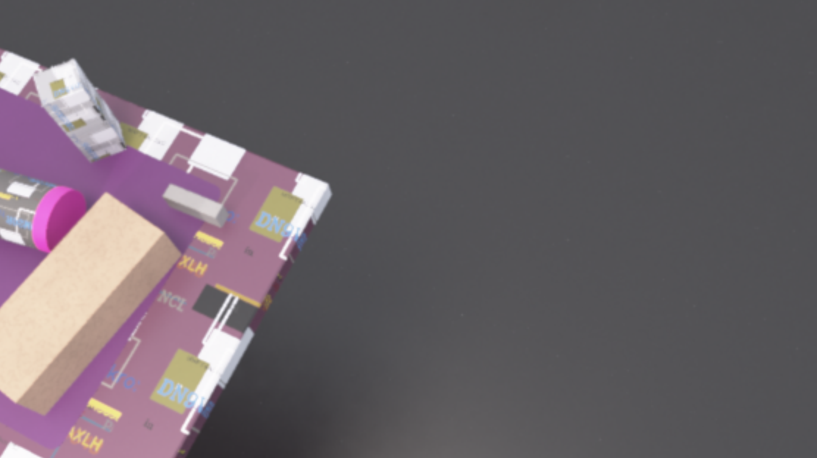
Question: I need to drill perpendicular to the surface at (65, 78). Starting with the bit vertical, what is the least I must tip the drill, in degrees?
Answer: 0

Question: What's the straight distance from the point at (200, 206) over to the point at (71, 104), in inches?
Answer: 6.3

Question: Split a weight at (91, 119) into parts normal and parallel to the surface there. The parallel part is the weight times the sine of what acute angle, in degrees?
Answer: 90

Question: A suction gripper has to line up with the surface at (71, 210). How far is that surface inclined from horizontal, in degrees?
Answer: 90

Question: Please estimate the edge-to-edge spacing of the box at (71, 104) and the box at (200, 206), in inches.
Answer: 3.4

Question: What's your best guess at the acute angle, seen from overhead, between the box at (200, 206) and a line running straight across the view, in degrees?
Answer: 24

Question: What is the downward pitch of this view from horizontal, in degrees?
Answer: 67

